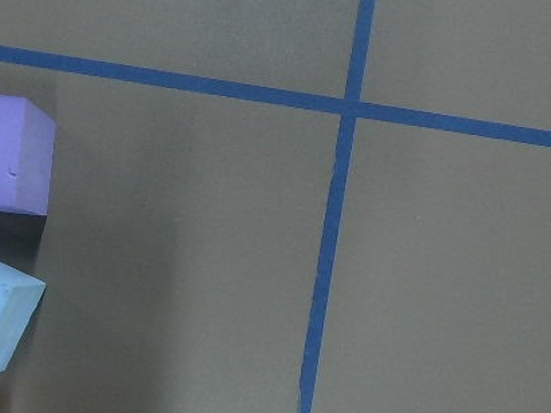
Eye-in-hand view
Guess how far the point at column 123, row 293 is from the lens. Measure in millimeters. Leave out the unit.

383

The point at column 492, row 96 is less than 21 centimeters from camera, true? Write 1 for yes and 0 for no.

0

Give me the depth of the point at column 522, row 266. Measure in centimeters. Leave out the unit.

40

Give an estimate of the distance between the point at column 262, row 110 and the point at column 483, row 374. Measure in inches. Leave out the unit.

9

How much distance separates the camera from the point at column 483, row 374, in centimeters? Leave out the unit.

40

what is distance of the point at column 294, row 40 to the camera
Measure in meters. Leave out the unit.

0.41

